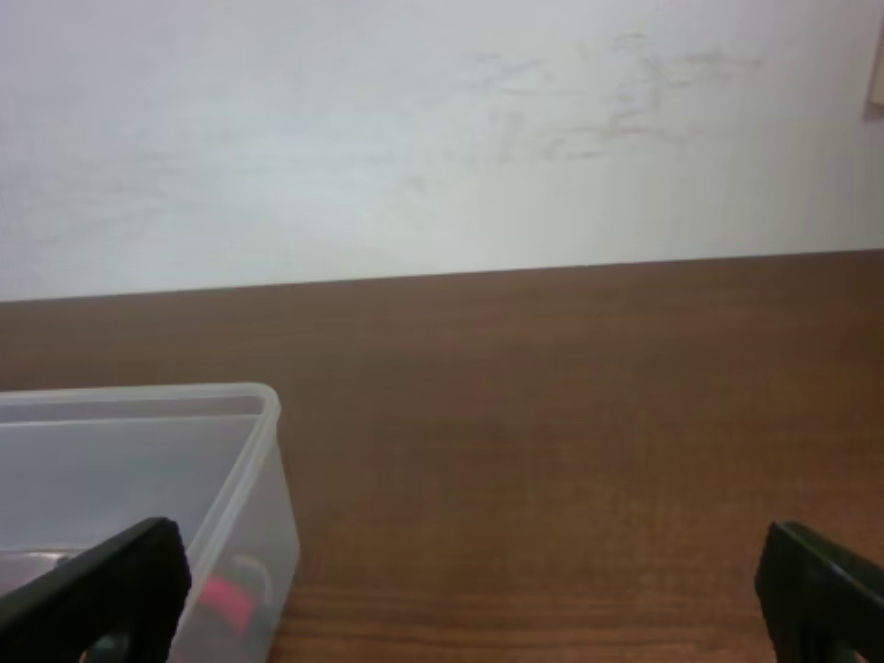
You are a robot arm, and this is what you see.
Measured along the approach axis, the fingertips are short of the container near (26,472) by 17.9 centimeters.
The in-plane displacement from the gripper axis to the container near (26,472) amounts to 23.3 centimeters left and 12.7 centimeters down.
